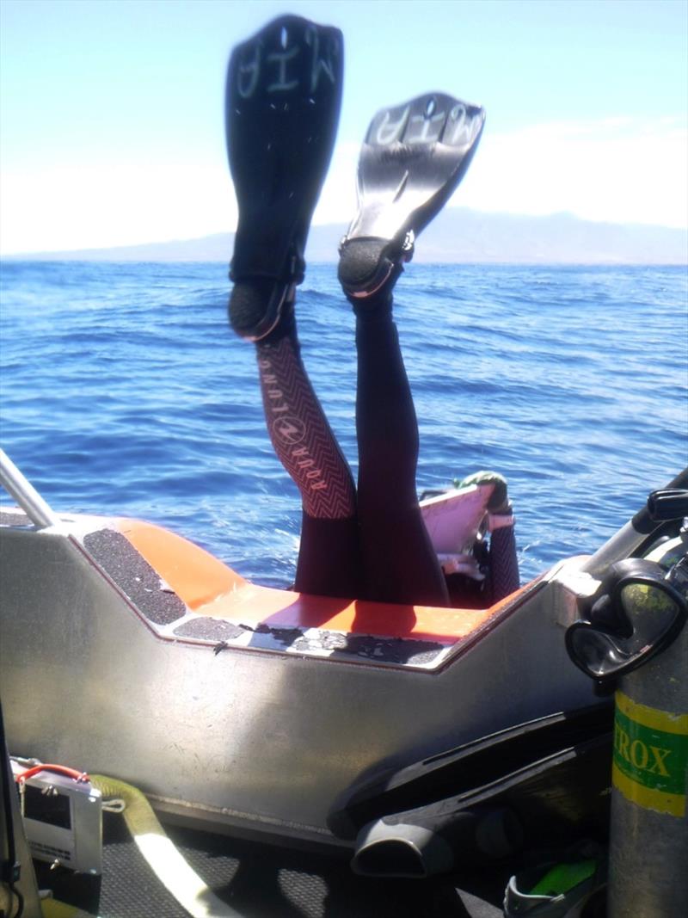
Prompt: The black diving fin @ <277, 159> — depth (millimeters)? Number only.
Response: 2609

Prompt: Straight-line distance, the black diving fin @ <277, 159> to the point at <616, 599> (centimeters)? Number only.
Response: 115

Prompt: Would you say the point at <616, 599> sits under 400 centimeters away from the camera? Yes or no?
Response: yes

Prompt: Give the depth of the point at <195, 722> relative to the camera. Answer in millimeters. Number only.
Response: 2224

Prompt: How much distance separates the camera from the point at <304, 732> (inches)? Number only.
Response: 86

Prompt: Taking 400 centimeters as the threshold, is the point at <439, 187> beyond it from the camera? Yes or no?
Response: no

